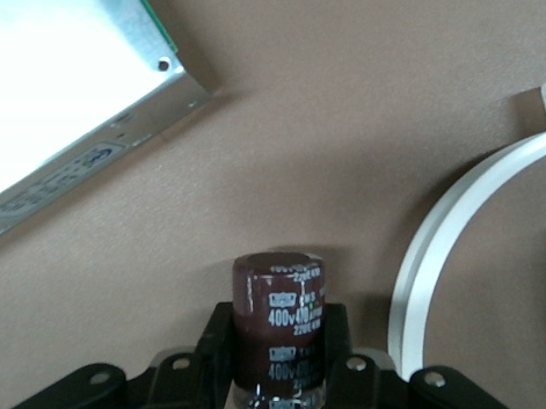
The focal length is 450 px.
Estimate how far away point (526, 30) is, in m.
0.177
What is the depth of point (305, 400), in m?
0.135
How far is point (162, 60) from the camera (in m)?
0.137
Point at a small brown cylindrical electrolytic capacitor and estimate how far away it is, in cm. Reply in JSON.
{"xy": [278, 285], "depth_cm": 13.3}
